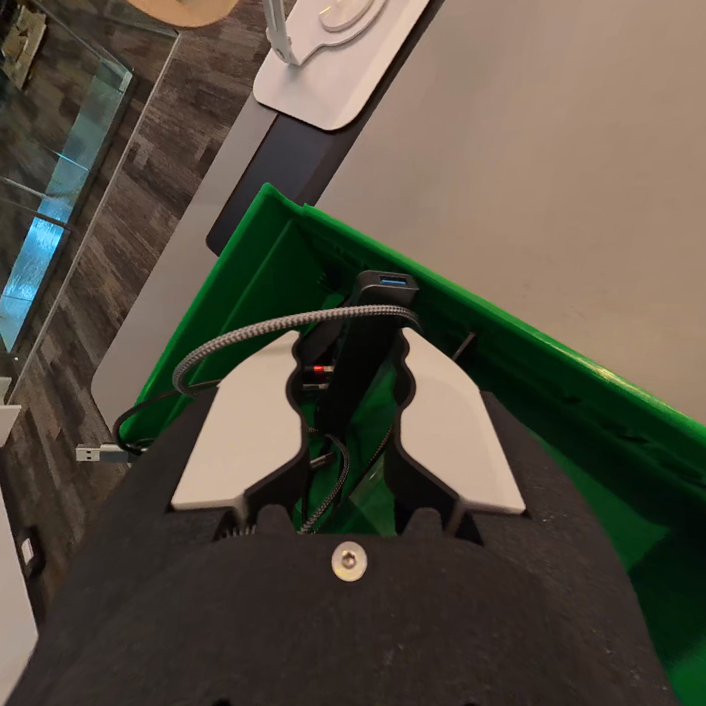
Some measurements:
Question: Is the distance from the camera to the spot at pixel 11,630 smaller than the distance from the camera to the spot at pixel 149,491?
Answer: No.

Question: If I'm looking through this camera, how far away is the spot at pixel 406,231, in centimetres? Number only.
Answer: 24.2

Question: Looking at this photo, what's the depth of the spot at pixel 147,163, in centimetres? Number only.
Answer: 182.6

